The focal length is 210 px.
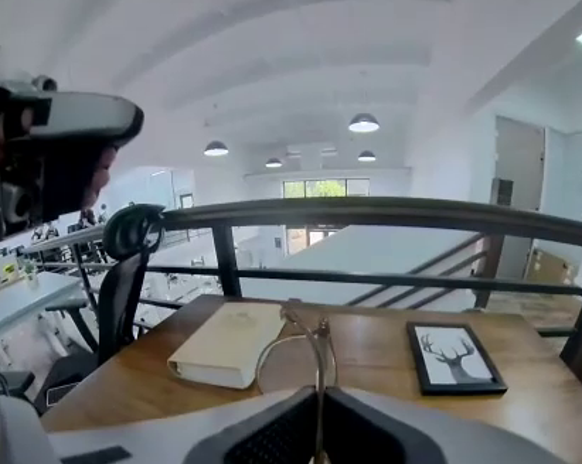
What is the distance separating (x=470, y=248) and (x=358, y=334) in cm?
193.9

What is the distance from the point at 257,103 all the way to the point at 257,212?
480.6cm

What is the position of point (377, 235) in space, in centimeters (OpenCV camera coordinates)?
(82.6, 1.6, 195.9)

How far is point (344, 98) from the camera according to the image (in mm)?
4213

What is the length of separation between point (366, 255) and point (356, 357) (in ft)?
5.907

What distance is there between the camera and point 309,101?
4.413 meters

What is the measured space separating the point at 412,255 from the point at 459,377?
1851mm

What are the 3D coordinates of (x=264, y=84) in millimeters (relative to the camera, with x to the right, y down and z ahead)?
(-580, -2863, 3923)

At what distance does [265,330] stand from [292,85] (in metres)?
4.689

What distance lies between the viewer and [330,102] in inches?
173.38

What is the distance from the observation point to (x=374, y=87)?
373.0 cm

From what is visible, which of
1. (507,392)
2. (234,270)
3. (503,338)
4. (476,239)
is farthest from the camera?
(476,239)

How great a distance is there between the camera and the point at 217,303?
0.620 m

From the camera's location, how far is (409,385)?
24.5 centimetres

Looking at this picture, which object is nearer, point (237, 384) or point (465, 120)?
point (237, 384)

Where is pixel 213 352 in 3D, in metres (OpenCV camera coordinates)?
(-0.140, 0.199, 0.323)

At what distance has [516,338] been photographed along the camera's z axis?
271mm

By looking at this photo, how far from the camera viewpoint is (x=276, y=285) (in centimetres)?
223.4

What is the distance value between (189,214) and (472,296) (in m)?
2.388

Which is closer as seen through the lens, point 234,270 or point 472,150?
point 234,270

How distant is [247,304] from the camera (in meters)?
0.495

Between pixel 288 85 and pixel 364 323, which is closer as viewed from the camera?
pixel 364 323

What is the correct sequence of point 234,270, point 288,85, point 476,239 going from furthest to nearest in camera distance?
1. point 288,85
2. point 476,239
3. point 234,270
